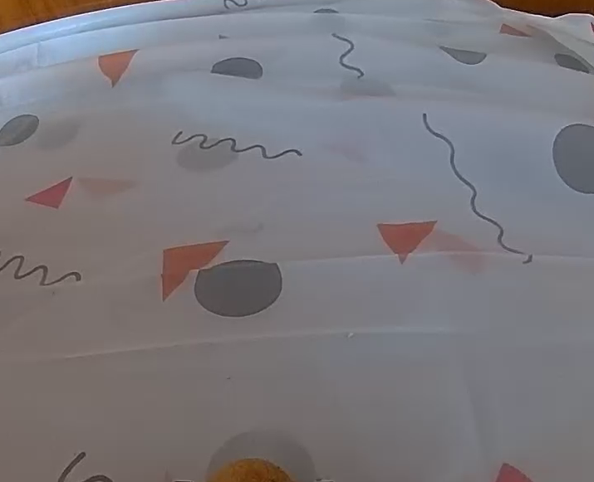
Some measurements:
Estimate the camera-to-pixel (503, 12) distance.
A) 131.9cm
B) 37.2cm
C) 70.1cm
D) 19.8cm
B)
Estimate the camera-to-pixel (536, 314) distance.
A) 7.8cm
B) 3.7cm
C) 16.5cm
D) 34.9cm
C)
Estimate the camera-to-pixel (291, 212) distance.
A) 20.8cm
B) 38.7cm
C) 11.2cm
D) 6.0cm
A)
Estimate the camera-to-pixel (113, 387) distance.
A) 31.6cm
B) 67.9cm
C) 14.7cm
C)
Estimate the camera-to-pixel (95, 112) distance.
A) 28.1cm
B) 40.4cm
A)
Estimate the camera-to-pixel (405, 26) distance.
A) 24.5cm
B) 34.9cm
B)
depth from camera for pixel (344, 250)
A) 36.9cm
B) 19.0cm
B)
